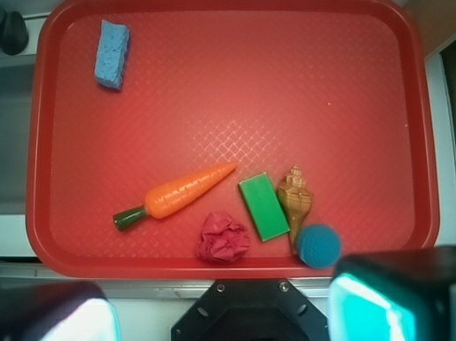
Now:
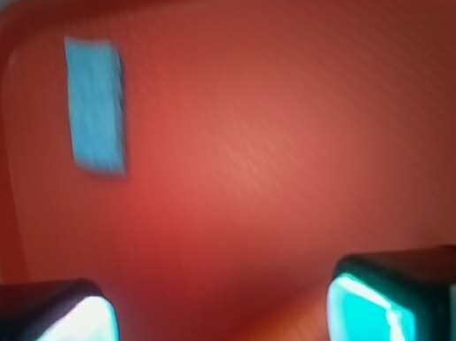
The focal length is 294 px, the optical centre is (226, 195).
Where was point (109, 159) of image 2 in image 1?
[112, 83]
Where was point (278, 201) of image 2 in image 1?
[198, 121]
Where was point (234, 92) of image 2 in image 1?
[186, 61]
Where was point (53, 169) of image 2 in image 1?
[80, 85]
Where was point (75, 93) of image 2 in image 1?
[102, 48]
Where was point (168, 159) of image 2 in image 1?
[143, 90]
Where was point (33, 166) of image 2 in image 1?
[70, 82]
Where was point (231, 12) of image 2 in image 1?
[194, 21]
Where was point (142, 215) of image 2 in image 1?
[123, 116]
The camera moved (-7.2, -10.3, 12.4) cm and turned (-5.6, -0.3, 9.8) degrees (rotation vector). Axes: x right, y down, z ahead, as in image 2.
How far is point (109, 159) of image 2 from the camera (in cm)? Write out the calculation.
Match in image 1: (112, 83)
Lens distortion: small
With the camera's turn undone = (112, 83) rotated by (5.6, 0.3, -9.8) degrees = (89, 71)
Shift in y = 71 - 159 = -88 px
Pixels from centre = 71 - 195 = -124 px
Depth = (focal length * move down - pixels from centre * move ahead) / shift = (294 * (-10.3) - (-124) * 12.4) / (-88) = (-3028.2 - (-1537.6)) / (-88) = -1490.6 / (-88) = 16.9 cm
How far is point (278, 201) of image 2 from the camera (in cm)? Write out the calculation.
Match in image 1: (198, 121)
Lens distortion: small
With the camera's turn undone = (198, 121) rotated by (5.6, 0.3, -9.8) degrees = (184, 96)
Shift in y = 96 - 201 = -105 px
Pixels from centre = 96 - 195 = -99 px
Depth = (focal length * move down - pixels from centre * move ahead) / shift = (294 * (-10.3) - (-99) * 12.4) / (-105) = (-3028.2 - (-1227.6)) / (-105) = -1800.6 / (-105) = 17.1 cm
